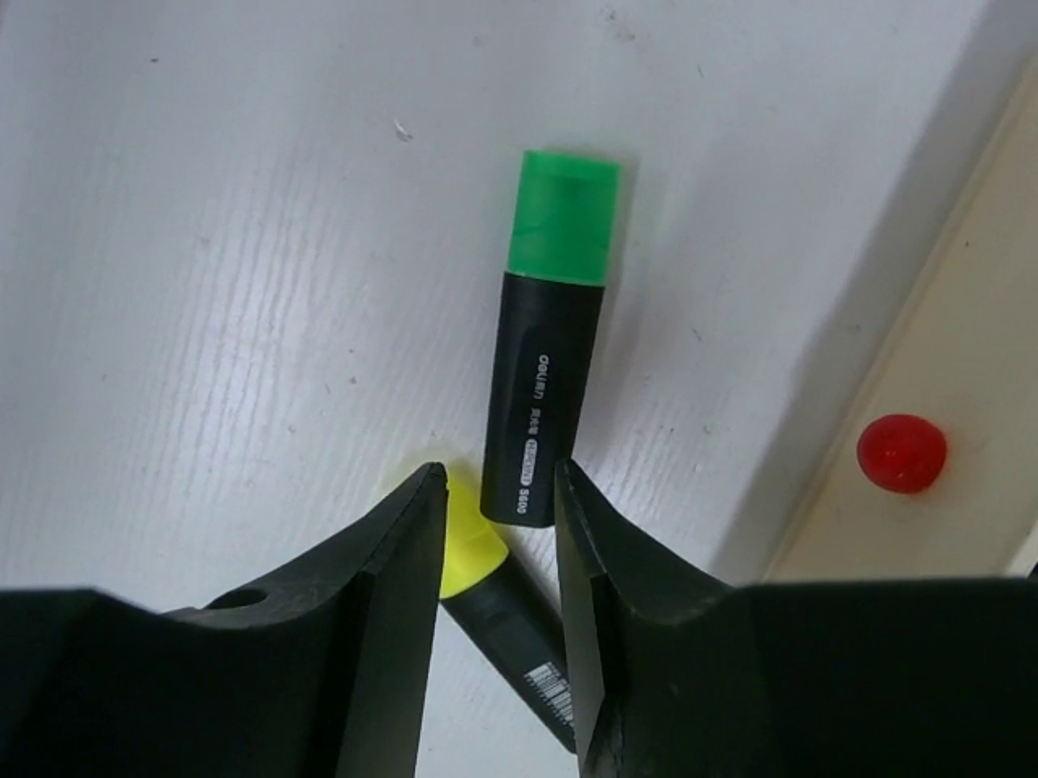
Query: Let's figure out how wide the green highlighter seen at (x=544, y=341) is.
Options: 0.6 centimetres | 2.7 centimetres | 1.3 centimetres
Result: 2.7 centimetres
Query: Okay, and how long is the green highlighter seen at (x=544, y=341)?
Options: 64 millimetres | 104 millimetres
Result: 104 millimetres
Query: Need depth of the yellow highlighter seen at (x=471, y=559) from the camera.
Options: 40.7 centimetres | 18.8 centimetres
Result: 18.8 centimetres
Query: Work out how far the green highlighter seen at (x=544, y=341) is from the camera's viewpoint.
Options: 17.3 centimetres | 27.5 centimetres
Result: 17.3 centimetres
